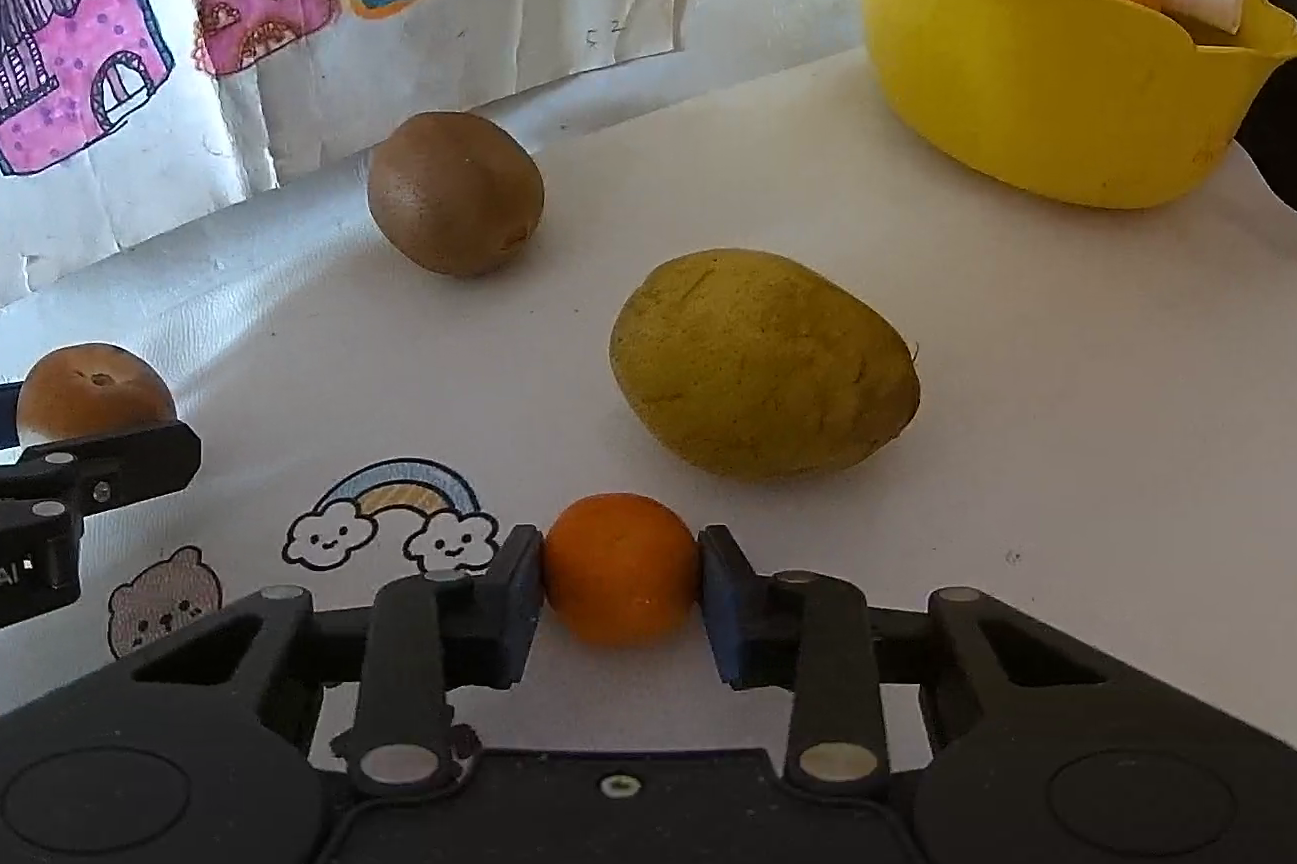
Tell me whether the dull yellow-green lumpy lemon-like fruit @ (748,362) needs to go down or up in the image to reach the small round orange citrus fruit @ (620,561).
down
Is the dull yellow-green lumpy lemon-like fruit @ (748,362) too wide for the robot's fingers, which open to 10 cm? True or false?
false
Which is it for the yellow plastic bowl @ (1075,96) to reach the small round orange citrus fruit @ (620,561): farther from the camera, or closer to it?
closer
